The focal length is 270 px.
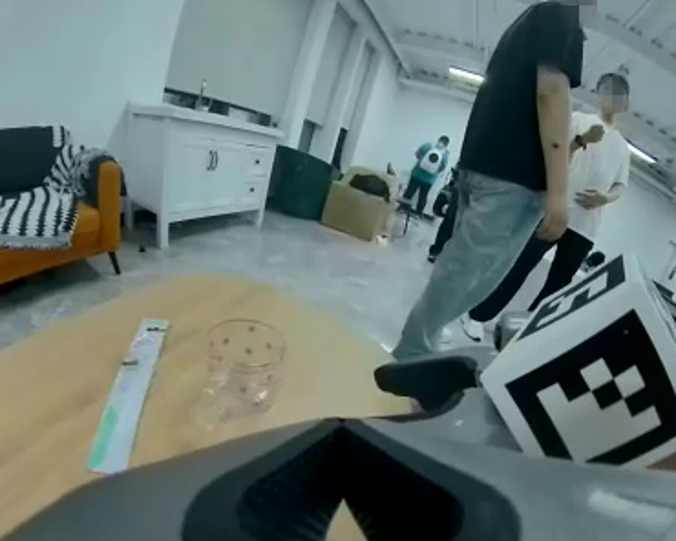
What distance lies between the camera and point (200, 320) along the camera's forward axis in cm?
41.8

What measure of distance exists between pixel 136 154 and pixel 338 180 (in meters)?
1.953

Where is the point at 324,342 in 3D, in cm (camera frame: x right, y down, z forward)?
(-2.3, 12.4, 46.3)

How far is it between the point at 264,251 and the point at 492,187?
1465 mm

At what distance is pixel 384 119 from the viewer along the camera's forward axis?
15.923ft

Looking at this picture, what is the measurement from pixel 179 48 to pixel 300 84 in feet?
4.693

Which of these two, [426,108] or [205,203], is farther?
[426,108]

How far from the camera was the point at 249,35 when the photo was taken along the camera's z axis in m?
1.975

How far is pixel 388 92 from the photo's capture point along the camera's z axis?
4503 mm

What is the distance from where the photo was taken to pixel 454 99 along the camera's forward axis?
4.435 meters

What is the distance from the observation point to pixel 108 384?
260 millimetres

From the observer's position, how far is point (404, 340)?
112.4 cm

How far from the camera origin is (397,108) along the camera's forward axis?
485.6cm

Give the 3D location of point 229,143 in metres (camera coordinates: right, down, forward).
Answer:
(-0.698, -0.828, 1.648)

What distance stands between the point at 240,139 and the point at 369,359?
70.04 inches

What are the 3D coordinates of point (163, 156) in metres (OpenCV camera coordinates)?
(-0.933, -0.625, 1.297)

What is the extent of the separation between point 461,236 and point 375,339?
2.108 feet

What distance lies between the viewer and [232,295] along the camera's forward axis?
0.516m

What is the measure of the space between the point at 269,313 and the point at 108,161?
1.046 meters

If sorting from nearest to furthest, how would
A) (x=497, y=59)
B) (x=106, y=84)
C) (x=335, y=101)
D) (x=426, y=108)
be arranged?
1. (x=497, y=59)
2. (x=106, y=84)
3. (x=335, y=101)
4. (x=426, y=108)

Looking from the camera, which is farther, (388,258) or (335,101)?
(335,101)

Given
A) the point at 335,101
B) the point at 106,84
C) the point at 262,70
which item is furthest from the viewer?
the point at 335,101
